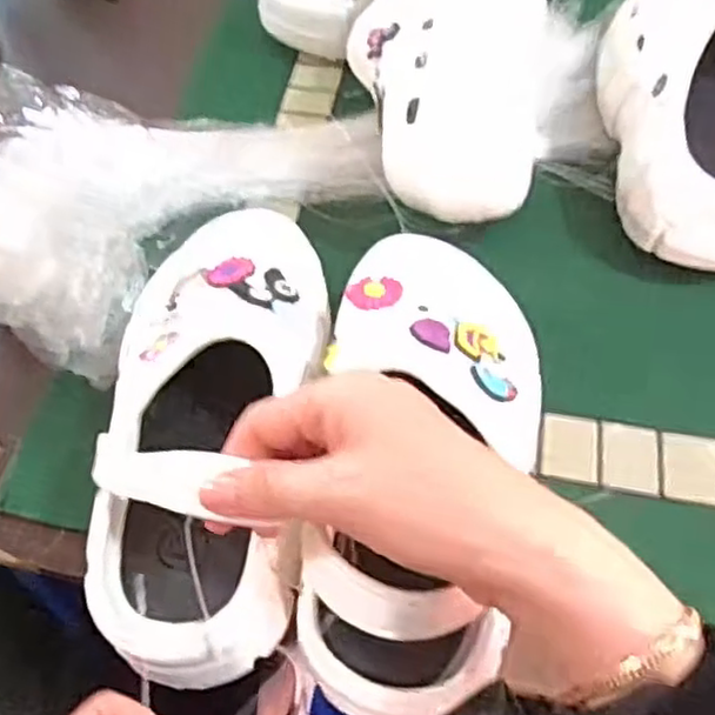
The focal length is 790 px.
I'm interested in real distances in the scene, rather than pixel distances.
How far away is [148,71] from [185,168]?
242 mm

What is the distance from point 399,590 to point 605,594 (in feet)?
0.278

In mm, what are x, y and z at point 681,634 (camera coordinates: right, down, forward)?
(90, 78, 236)

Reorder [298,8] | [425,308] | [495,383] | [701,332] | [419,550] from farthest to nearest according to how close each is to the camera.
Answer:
[298,8]
[701,332]
[425,308]
[495,383]
[419,550]

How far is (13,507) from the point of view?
42.4cm

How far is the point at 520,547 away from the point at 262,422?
0.103m

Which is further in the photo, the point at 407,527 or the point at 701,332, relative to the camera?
the point at 701,332

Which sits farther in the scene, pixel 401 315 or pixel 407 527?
pixel 401 315

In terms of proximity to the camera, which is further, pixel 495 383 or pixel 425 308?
pixel 425 308

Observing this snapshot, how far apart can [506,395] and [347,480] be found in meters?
0.124

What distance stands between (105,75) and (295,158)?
0.860 ft

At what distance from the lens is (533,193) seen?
54.2cm

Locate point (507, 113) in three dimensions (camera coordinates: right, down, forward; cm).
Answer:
(9.8, -16.3, 54.0)

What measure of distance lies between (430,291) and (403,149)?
0.111m

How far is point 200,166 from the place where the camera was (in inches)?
21.23

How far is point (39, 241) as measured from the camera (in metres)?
0.483

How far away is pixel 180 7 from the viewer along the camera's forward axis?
76.5cm

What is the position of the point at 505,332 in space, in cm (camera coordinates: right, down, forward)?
(7.3, -1.3, 41.0)

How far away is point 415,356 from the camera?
369 millimetres

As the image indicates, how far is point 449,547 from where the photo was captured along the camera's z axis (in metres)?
0.250

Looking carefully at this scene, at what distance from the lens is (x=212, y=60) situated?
2.077 feet

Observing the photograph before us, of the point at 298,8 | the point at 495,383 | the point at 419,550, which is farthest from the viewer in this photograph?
the point at 298,8

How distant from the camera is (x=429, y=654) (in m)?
0.328
